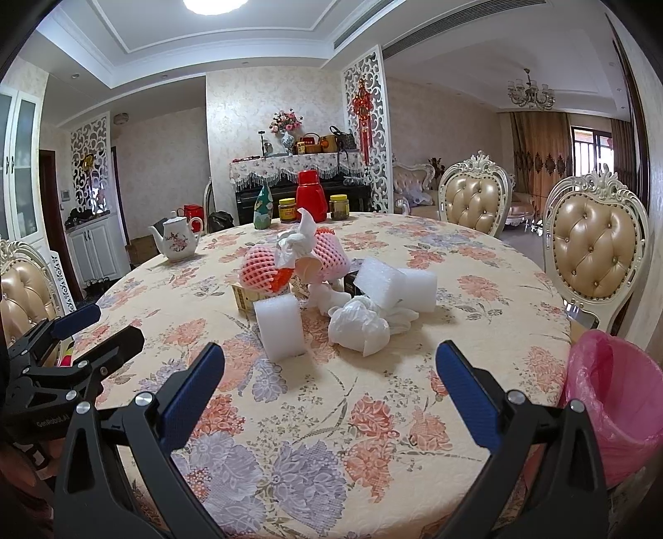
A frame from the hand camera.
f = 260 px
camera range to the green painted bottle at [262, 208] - 107.4 cm
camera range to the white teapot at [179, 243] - 74.1 cm
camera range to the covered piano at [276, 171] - 264.4 cm
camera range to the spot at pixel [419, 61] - 239.1 cm
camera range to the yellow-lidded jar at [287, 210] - 115.9 cm
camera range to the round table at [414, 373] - 27.8 cm
